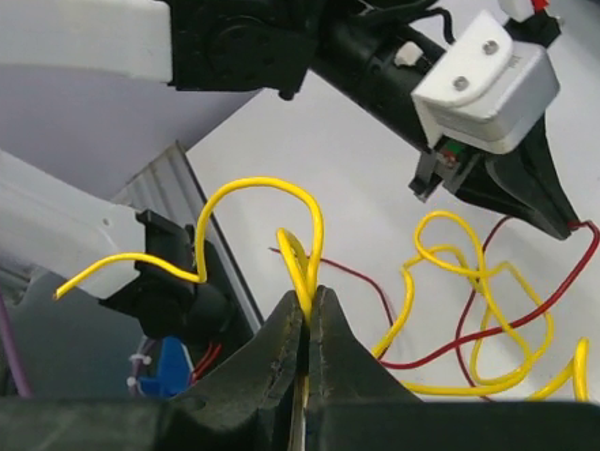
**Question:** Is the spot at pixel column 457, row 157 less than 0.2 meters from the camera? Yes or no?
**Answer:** No.

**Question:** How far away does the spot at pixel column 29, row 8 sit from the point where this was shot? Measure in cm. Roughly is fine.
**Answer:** Somewhere near 27 centimeters.

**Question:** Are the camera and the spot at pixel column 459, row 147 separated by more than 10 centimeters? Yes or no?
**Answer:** Yes.

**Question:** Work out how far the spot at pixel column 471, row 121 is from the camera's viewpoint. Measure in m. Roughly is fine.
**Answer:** The camera is 0.23 meters from the spot at pixel column 471, row 121.

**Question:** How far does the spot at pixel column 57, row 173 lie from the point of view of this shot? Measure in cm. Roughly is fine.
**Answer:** It's 72 centimeters away.

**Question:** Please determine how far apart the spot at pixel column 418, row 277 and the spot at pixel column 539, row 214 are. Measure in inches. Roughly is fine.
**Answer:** Around 6 inches.

